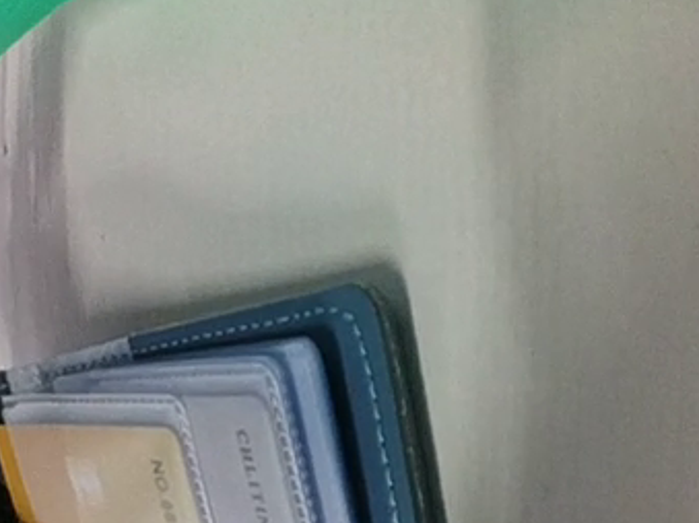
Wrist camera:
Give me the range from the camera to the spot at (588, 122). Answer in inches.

approx. 2.9 inches

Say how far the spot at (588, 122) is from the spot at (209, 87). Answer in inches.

approx. 3.0 inches

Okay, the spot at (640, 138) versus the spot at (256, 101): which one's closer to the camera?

the spot at (640, 138)

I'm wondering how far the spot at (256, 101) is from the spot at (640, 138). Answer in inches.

approx. 2.6 inches

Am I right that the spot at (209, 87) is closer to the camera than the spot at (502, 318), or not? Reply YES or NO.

NO

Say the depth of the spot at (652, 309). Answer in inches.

approx. 2.7 inches

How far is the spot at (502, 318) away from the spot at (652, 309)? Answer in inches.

approx. 0.8 inches

